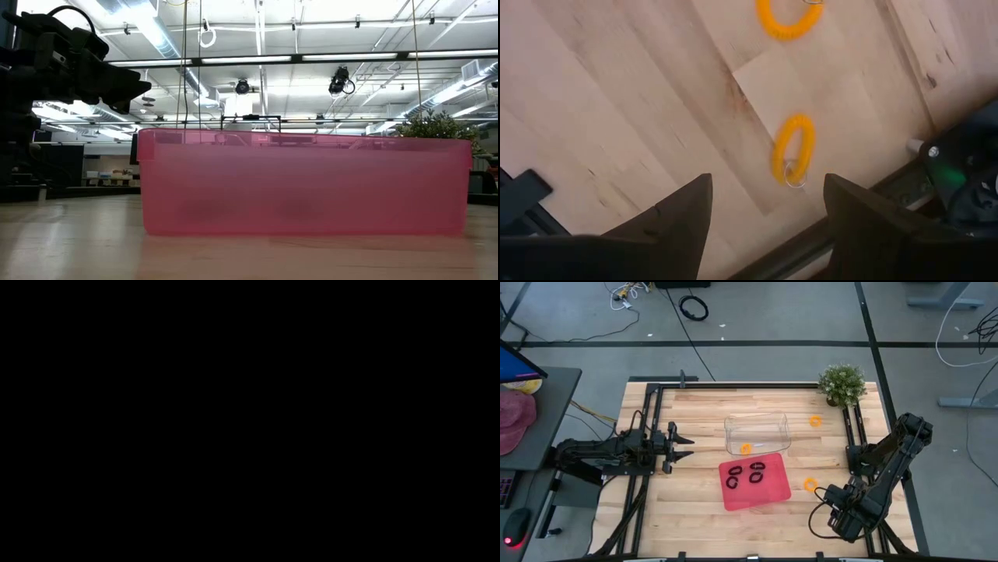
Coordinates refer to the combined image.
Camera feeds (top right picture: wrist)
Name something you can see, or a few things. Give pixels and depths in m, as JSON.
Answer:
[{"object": "orange keychain", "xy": [793, 150], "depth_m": 0.228}]

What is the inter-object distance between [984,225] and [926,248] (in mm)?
256

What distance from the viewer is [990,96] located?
0.798 ft

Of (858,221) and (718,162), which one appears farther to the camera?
(718,162)

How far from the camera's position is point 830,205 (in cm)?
9.9

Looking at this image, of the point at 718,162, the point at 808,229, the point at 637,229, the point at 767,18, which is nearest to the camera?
the point at 637,229

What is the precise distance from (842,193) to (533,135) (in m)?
0.230

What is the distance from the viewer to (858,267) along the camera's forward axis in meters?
0.081

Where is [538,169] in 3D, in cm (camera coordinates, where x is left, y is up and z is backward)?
(17.0, -2.3, -20.4)

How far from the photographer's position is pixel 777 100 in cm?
21.6

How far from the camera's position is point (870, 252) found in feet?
0.244

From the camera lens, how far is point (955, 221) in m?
0.223

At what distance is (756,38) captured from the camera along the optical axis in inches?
7.90

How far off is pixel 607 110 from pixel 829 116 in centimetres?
18.7

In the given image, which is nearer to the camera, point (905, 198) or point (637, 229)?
point (637, 229)

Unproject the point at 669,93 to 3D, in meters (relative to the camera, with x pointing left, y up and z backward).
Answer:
(0.061, 0.039, -0.203)

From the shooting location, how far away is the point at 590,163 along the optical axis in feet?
0.683

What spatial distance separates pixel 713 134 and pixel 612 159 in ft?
0.285
